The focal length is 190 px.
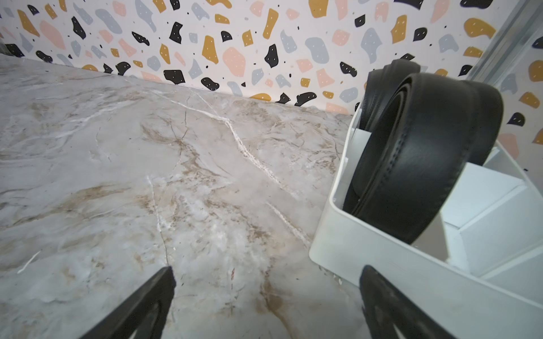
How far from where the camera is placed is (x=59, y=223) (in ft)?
0.63

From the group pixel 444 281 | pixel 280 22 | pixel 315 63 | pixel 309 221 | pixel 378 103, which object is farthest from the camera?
pixel 315 63

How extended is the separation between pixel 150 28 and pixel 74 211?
1.426 ft

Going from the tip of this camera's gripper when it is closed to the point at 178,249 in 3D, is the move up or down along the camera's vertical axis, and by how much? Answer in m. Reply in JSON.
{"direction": "down", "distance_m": 0.022}

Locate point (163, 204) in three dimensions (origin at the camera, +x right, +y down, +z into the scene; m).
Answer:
(-0.120, 0.039, 0.219)

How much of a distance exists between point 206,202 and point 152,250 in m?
0.07

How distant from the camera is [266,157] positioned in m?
0.30

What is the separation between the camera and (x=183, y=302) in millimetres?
153

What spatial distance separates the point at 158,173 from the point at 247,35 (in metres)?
0.34

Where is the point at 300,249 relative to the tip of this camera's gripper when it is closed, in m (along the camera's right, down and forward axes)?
(0.033, 0.027, 0.098)

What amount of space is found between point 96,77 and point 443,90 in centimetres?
65.1

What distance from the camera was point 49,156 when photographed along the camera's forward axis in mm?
258

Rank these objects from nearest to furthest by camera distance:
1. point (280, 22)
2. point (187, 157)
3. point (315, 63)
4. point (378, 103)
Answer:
1. point (378, 103)
2. point (187, 157)
3. point (280, 22)
4. point (315, 63)

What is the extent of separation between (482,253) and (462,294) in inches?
4.74

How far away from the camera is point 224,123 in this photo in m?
0.36

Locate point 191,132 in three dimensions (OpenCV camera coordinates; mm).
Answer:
(-131, -58, 328)

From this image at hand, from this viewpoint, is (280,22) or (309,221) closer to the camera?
(309,221)

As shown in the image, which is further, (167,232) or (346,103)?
(346,103)

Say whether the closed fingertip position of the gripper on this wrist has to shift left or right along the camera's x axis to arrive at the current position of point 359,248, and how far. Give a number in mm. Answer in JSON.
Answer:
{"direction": "right", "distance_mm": 67}

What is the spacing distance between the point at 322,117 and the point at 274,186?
0.761 feet

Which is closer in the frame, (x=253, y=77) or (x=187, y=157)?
(x=187, y=157)

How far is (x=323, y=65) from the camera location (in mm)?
424

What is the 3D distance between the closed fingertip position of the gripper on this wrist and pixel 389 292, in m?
0.05

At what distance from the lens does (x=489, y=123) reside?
207 millimetres

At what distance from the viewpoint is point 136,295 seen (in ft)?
0.24

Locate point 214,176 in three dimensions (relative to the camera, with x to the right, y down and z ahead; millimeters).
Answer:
(-71, 10, 257)

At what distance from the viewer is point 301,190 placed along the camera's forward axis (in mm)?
252
